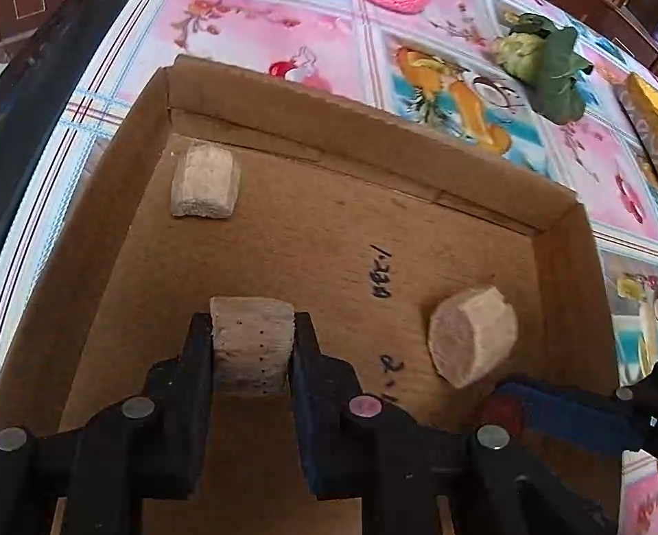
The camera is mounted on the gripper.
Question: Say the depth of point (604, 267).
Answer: 23.4 centimeters.

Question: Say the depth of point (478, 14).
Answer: 34.1 centimeters.

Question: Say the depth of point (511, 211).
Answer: 19.5 centimeters.

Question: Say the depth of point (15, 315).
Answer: 11.5 centimeters.

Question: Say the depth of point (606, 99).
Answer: 37.5 centimeters.

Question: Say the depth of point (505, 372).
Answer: 16.9 centimeters.

